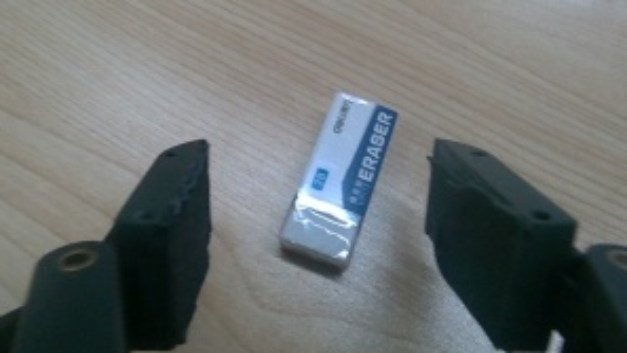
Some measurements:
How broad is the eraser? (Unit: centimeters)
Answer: 1.7cm
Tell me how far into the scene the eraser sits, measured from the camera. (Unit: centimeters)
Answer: 11.0cm
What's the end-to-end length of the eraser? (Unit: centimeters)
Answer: 4.3cm
